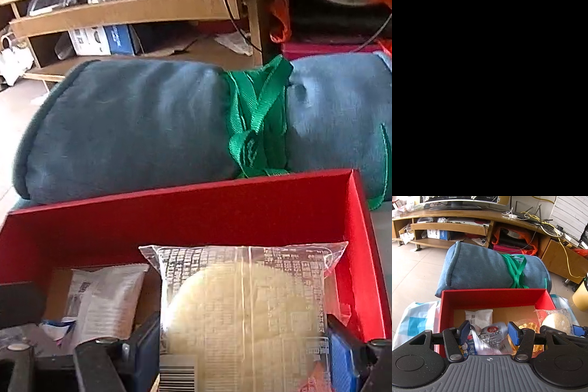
What's the distance to the point at (340, 23) from the camera position? Answer in a sentence. The depth at the point at (340, 23) is 70.0 centimetres.
depth from camera for the point at (54, 159)
Answer in a sentence. The point at (54, 159) lies at roughly 32.3 centimetres from the camera.
What's the depth of the point at (337, 109) in this frame? Answer in a sentence. Seen from the camera, the point at (337, 109) lies at a depth of 32.3 centimetres.
